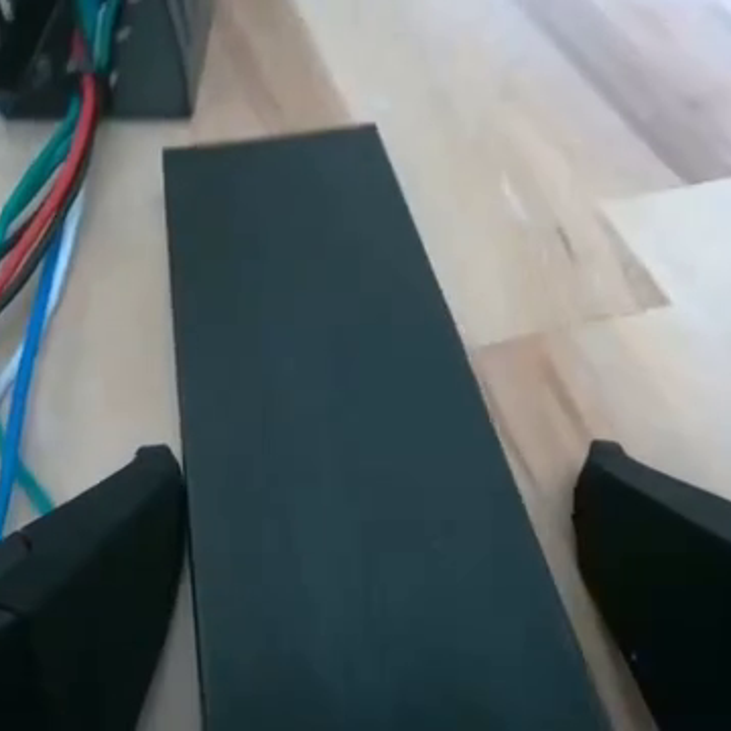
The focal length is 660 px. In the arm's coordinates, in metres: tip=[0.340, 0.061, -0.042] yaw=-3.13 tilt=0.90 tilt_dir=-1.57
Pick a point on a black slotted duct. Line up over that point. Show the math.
Black slotted duct: pixel (157, 61)
Spot straight below the gripper: (390, 480)
Error right in the image ≈ -0.049 m
Error up in the image ≈ 0.092 m
Image right, in the arm's axes = (cos(yaw), sin(yaw)) = (cos(-3.13), sin(-3.13)) = (-1.000, -0.012)
Image up, in the arm's axes = (-sin(yaw), cos(yaw)) = (0.012, -1.000)
Move = error right × image right + error up × image up = -0.049 × (-1.000, -0.012) + 0.092 × (0.012, -1.000) = (0.050, -0.091) m
New position = tip + move = (0.340, 0.061) + (0.050, -0.091) = (0.390, -0.030) m
Distance to move = √(0.050² + (-0.091)²) = 0.104 m
Lined up before moving (within 0.02 m)? 0.104 ≥ 0.02, so no
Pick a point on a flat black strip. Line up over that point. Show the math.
Flat black strip: pixel (327, 386)
Spot straight below the gripper: (390, 480)
Error right in the image ≈ -0.011 m
Error up in the image ≈ 0.010 m
Image right, in the arm's axes = (cos(yaw), sin(yaw)) = (cos(-3.13), sin(-3.13)) = (-1.000, -0.012)
Image up, in the arm's axes = (-sin(yaw), cos(yaw)) = (0.012, -1.000)
Move = error right × image right + error up × image up = -0.011 × (-1.000, -0.012) + 0.010 × (0.012, -1.000) = (0.011, -0.010) m
New position = tip + move = (0.340, 0.061) + (0.011, -0.010) = (0.351, 0.051) m
Distance to move = √(0.011² + (-0.010)²) = 0.015 m
Lined up before moving (within 0.02 m)? 0.015 < 0.02, so yes
